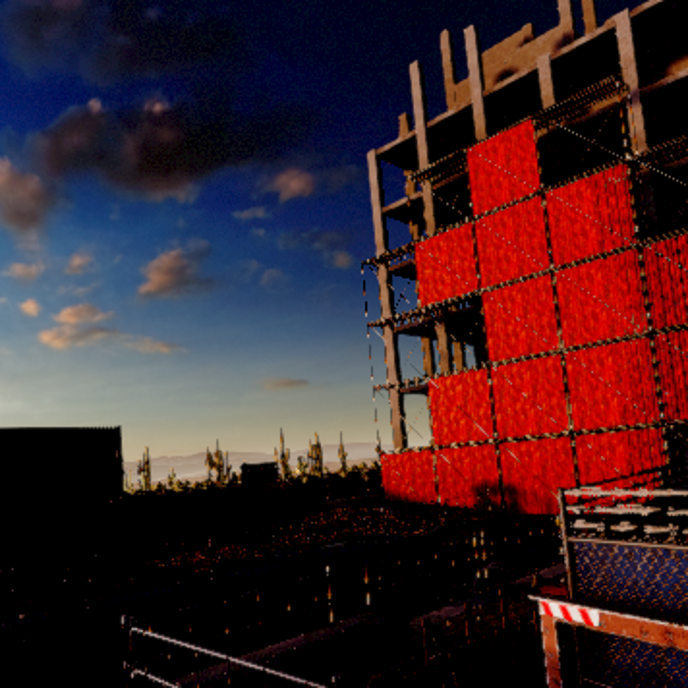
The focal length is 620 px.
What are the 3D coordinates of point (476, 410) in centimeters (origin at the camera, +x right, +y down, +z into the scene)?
(718, 367, 3308)

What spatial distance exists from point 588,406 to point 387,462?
12.5 meters

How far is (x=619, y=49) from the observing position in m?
32.1

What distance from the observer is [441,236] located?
3579 cm

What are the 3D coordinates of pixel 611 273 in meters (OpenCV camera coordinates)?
(12.29, -3.08, 29.08)

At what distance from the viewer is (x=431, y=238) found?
36242 mm

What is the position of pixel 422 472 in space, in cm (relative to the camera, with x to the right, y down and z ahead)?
(461, 748, 3507)

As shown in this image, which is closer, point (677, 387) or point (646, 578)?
point (646, 578)

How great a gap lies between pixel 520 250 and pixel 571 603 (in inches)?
1159

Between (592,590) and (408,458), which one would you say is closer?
(592,590)

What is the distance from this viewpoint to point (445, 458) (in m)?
34.0

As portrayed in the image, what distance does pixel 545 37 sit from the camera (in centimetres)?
3950

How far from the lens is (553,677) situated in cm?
473

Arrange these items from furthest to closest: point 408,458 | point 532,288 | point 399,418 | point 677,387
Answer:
point 399,418 > point 408,458 > point 532,288 > point 677,387

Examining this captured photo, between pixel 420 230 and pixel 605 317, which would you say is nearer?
pixel 605 317

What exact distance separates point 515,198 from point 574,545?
3004 cm

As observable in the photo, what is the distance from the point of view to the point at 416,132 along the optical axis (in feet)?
132

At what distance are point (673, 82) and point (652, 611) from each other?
32.4 metres

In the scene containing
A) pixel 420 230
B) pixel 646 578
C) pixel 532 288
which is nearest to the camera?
pixel 646 578

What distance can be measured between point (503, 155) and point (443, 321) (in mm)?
9540

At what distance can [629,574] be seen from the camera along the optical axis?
4.61 meters

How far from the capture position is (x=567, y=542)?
5.01 m

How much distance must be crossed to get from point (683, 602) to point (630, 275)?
26857mm
